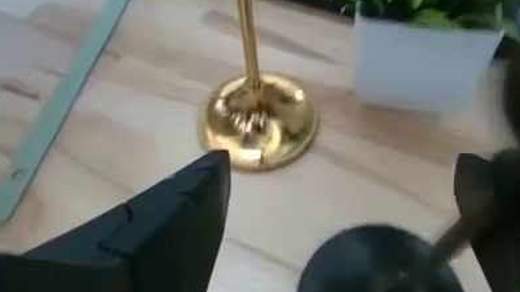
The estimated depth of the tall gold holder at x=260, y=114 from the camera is 0.230 m.
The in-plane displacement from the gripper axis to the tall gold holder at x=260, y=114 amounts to 0.034 m to the left and 0.034 m down.
